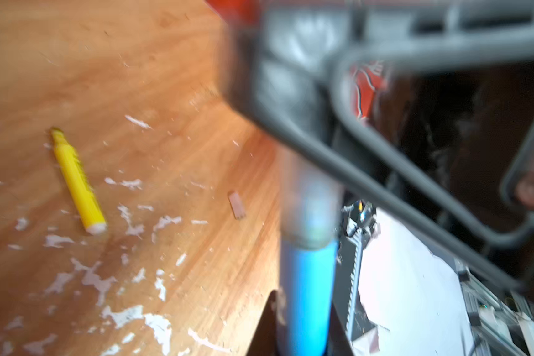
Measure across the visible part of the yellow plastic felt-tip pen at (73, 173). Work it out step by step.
True span ≈ 12.5 cm
Endpoints: (53, 127), (99, 233)
Span in pixels = √((99 − 53)² + (233 − 127)²) = 116 px
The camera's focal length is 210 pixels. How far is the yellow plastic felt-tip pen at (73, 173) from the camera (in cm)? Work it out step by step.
Depth = focal length × true span ÷ span in pixels = 210 × 12.5 ÷ 116 = 22.6 cm
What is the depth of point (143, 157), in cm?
27.8
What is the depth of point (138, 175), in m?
0.264
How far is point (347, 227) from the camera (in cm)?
43.4
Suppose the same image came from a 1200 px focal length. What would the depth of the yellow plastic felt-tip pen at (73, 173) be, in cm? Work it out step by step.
Depth = focal length × true span ÷ span in pixels = 1200 × 12.5 ÷ 116 = 129.3 cm
